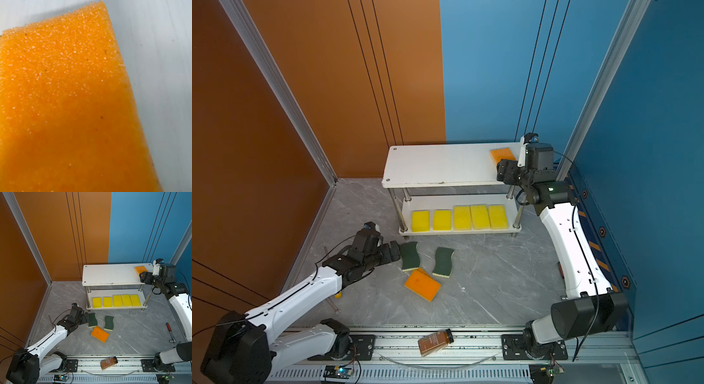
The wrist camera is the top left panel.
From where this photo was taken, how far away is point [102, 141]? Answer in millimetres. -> about 106 millimetres
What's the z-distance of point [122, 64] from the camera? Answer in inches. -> about 4.8 inches
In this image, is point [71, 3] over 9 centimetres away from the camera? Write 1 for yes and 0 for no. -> 1
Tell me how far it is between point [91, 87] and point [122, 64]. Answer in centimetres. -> about 1.9 centimetres
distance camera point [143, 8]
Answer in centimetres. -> about 16.1 centimetres
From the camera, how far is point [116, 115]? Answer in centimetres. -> about 11.0 centimetres
